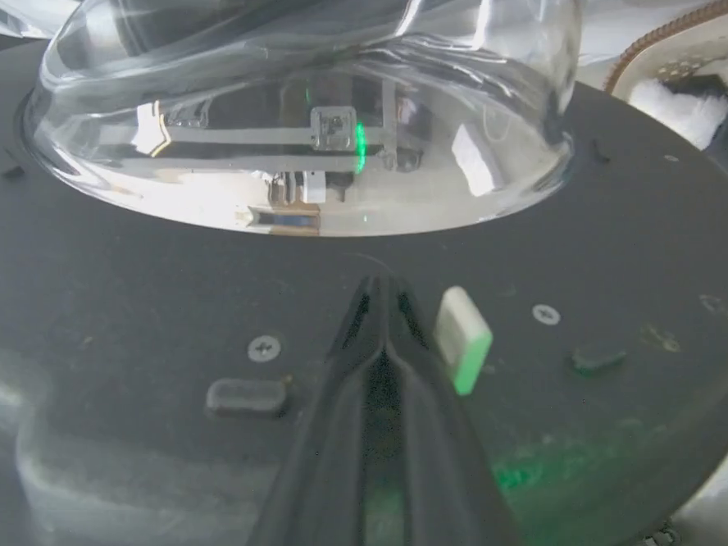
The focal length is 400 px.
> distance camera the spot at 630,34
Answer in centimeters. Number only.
40.8
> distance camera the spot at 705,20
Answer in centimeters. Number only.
31.4
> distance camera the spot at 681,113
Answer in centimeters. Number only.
35.7
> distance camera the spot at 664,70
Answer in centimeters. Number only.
38.4
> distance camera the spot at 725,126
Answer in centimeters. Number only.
33.5
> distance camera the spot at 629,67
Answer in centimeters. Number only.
39.4
